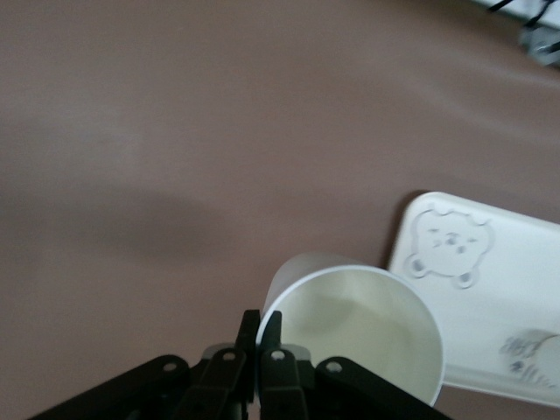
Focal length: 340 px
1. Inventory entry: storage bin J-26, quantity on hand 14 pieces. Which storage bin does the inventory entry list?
The entry lists storage bin J-26.
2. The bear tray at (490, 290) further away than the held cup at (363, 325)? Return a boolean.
True
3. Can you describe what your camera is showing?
A black gripper is at the rim of a white cup above a brownish surface, next to a white tray with a cartoon bear on it.
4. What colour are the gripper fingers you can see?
The gripper fingers are black.
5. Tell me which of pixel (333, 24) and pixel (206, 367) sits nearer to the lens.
Pixel (206, 367).
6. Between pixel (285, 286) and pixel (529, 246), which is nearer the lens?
Pixel (285, 286).
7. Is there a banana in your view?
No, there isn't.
